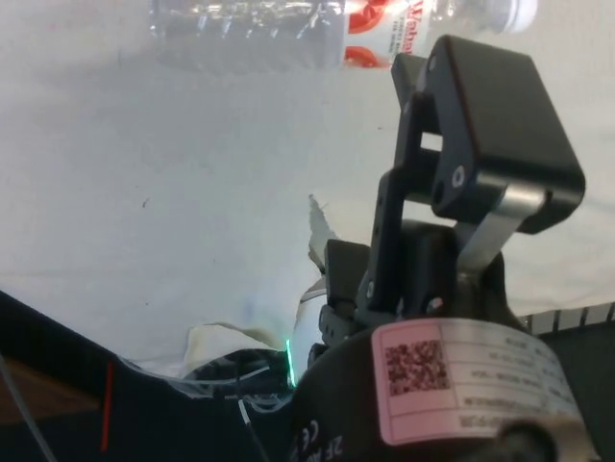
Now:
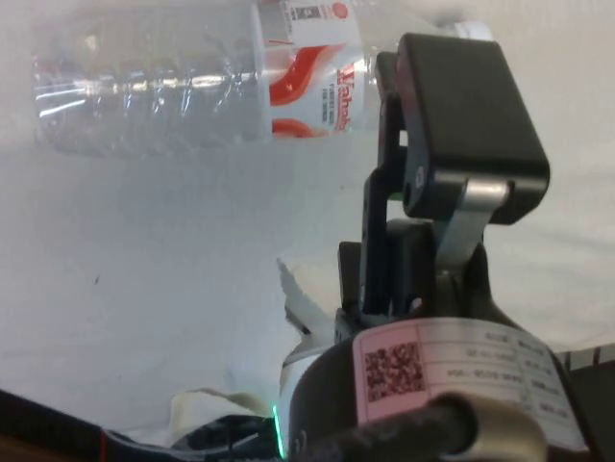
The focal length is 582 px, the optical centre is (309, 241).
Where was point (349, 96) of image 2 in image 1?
[415, 30]
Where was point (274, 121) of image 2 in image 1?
[347, 49]
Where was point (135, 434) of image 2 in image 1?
[150, 365]
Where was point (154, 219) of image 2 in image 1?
[208, 146]
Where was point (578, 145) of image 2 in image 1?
[594, 103]
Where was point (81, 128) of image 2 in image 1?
[185, 41]
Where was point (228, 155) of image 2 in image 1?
[285, 88]
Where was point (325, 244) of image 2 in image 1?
[358, 183]
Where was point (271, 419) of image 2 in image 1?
[284, 352]
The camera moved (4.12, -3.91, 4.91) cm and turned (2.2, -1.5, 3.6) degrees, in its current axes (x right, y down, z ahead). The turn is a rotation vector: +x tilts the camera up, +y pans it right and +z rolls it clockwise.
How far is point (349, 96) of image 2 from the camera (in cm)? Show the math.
Same point in image 1: (415, 30)
Lens distortion: small
Without the rotation = (415, 30) rotated by (-2.2, 1.5, -3.6) degrees = (417, 47)
Shift in x = 417 - 349 = 68 px
Pixels from centre = 417 - 309 = 108 px
Depth = (focal length * move right - pixels from centre * move ahead) / shift = (582 * 4.12 - 108 * 4.91) / 68 = (2397.84 - 530.28) / 68 = 1867.56 / 68 = 27.5 cm
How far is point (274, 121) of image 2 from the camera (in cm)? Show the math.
Same point in image 1: (347, 49)
Lens distortion: small
Without the rotation = (347, 49) rotated by (-2.2, 1.5, -3.6) degrees = (350, 71)
Shift in x = 350 - 274 = 76 px
Pixels from centre = 350 - 309 = 41 px
Depth = (focal length * move right - pixels from centre * move ahead) / shift = (582 * 4.12 - 41 * 4.91) / 76 = (2397.84 - 201.31) / 76 = 2196.53 / 76 = 28.9 cm
